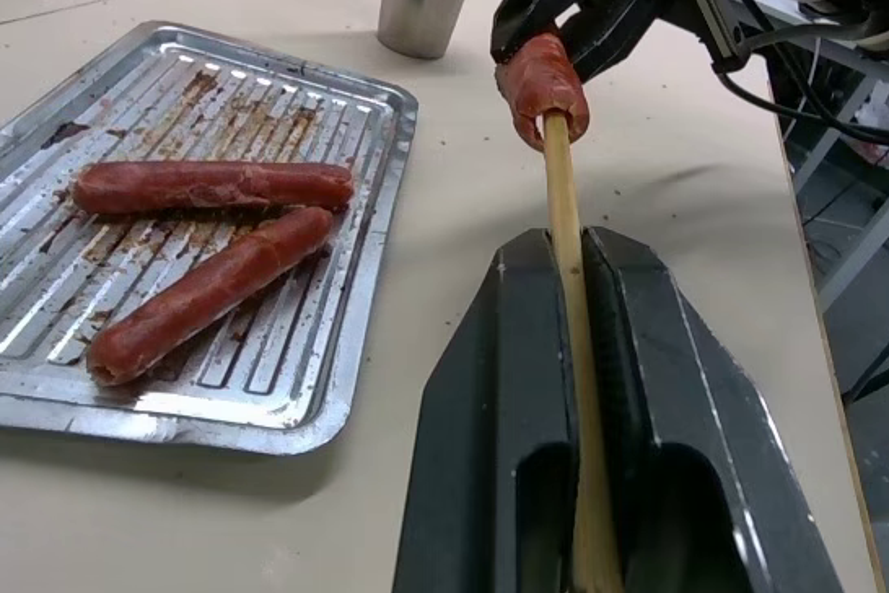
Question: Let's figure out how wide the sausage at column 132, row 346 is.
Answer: 1.6 centimetres

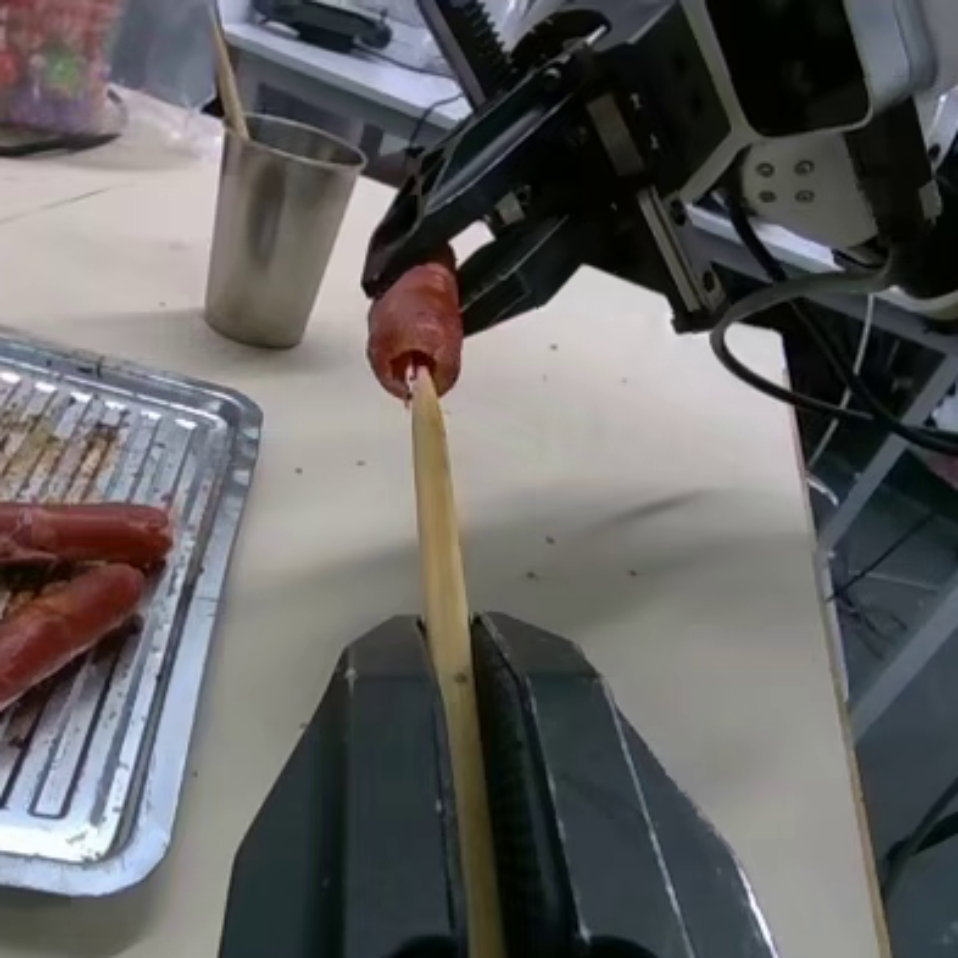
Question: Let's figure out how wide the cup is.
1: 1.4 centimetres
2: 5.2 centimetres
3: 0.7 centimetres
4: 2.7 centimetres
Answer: 2

